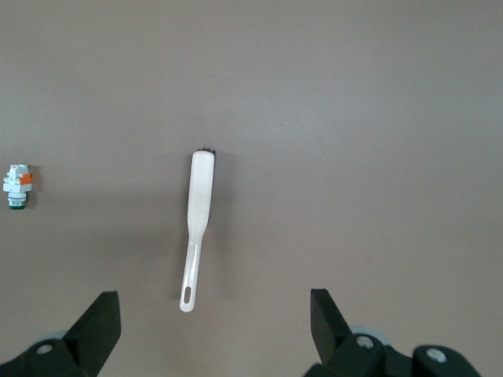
Q: If the hand keeps moving straight where it points, how far until the fingertips are level with the brush handle @ [187, 303]?
A: around 381 millimeters
Q: What move in the plane at right angles to the fingers makes the tool tip face the brush handle @ [187, 303] head-on?
A: left: 72 millimeters; down: 207 millimeters
